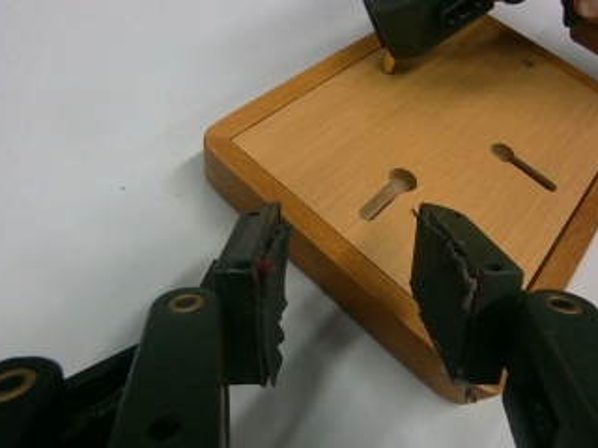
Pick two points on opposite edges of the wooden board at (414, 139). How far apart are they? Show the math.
Real span ≈ 12.0 cm
Opposite edges: (325, 59), (568, 278)
Span in the image = √((568 - 325)² + (278 - 59)²) = 327 px
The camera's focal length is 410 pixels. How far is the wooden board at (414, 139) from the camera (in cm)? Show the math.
Depth = focal length × real span / span in the image = 410 × 12.0 / 327 = 15.0 cm
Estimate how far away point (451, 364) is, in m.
0.075
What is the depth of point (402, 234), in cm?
12.9
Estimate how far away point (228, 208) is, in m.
0.146
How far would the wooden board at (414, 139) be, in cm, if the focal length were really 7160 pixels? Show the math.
Depth = focal length × real span / span in the image = 7160 × 12.0 / 327 = 262.8 cm
